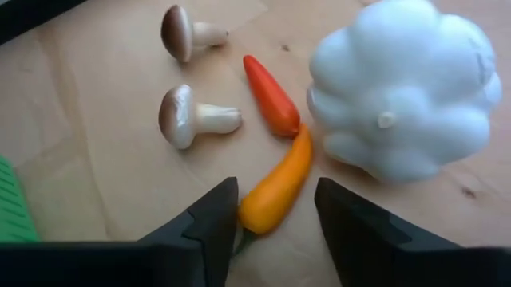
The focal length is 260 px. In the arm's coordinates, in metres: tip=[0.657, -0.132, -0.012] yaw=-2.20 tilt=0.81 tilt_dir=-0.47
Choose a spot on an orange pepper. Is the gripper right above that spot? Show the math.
Orange pepper: pixel (278, 185)
Going straight down, the gripper lands at: (281, 188)
Gap right in the picture ~ 0.000 m
Gap up in the picture ~ -0.005 m
Picture right, in the arm's axes = (cos(yaw), sin(yaw)) = (cos(-2.20), sin(-2.20)) = (-0.589, -0.808)
Picture up, in the arm's axes = (-sin(yaw), cos(yaw)) = (0.808, -0.589)
Move = gap right * picture right + gap up * picture up = 0.000 * (-0.589, -0.808) + (-0.005) * (0.808, -0.589) = (-0.004, 0.003) m
New position = tip + move = (0.657, -0.132) + (-0.004, 0.003) = (0.653, -0.129) m
Length of the move = sqrt((-0.004)**2 + 0.003**2) = 0.005 m
Lined up (within 0.02 m)? 0.005 < 0.02, so yes
